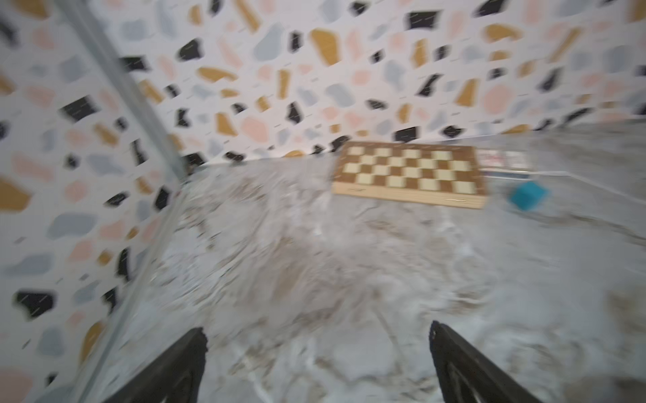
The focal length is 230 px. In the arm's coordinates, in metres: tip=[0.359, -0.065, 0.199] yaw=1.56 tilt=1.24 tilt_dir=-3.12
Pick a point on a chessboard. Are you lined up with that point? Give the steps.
Chessboard: at (431, 174)
Going straight down, the gripper lands at: (334, 399)
Gap right in the image: about 0.176 m
Gap up in the image: about 0.272 m
Image right, in the arm's axes = (cos(yaw), sin(yaw)) = (cos(1.56), sin(1.56)) = (0.011, 1.000)
Image up, in the arm's axes = (-sin(yaw), cos(yaw)) = (-1.000, 0.011)
Move = gap right * image right + gap up * image up = 0.176 * (0.011, 1.000) + 0.272 * (-1.000, 0.011) = (-0.270, 0.179) m
Goal = tip + move = (0.359, -0.065) + (-0.270, 0.179) = (0.089, 0.114) m
Length of the move = sqrt((-0.270)^2 + 0.179^2) = 0.324 m
Lined up (within 0.02 m)? 0.324 >= 0.02, so no
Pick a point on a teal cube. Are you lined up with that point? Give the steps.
Teal cube: at (528, 195)
Going straight down, the gripper lands at: (334, 399)
Gap right in the image: about 0.297 m
Gap up in the image: about 0.216 m
Image right, in the arm's axes = (cos(yaw), sin(yaw)) = (cos(1.56), sin(1.56)) = (0.011, 1.000)
Image up, in the arm's axes = (-sin(yaw), cos(yaw)) = (-1.000, 0.011)
Move = gap right * image right + gap up * image up = 0.297 * (0.011, 1.000) + 0.216 * (-1.000, 0.011) = (-0.213, 0.299) m
Goal = tip + move = (0.359, -0.065) + (-0.213, 0.299) = (0.146, 0.234) m
Length of the move = sqrt((-0.213)^2 + 0.299^2) = 0.367 m
Lined up (within 0.02 m)? 0.367 >= 0.02, so no
